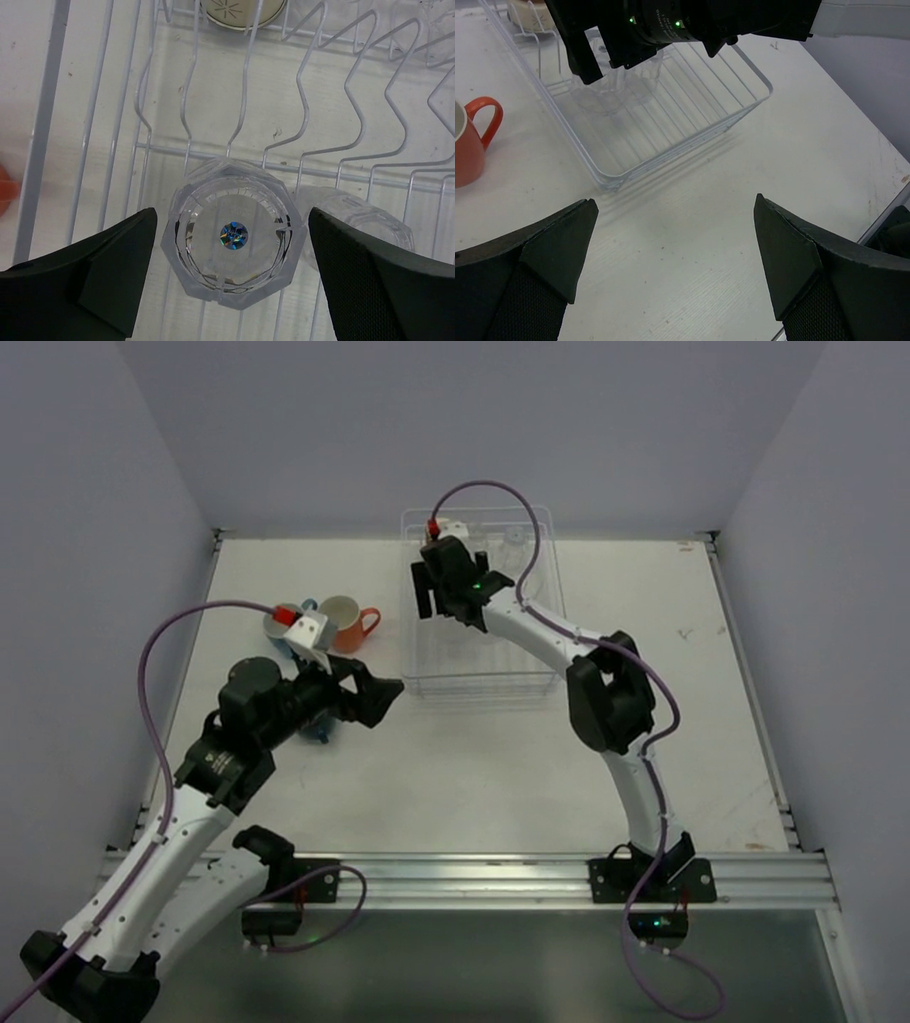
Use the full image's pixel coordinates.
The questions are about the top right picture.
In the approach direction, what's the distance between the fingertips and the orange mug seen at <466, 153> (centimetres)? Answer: 13.3 cm forward.
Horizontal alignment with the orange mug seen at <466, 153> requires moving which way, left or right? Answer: Confirmed: left.
